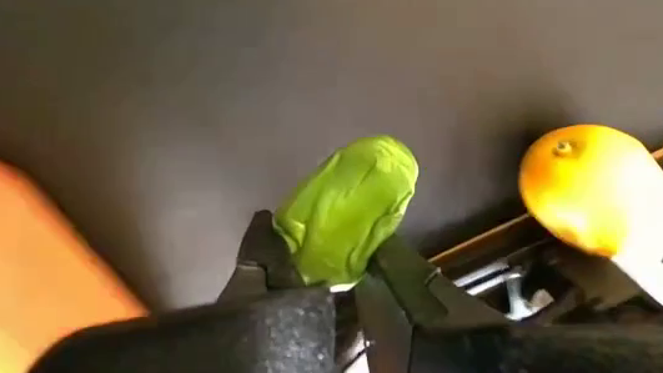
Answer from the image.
- How far away does the spot at (386, 182) sit from the point where this was shot?
- Approx. 8.7 cm.
- How far away does the spot at (579, 179) sit from the point where this was shot?
- Approx. 19.3 cm.
- How far away does the spot at (406, 359) sit from the point where this was shot?
- Approx. 7.0 cm.
- How far away does the spot at (583, 127) sit from the point where this was shot?
- Approx. 20.1 cm.
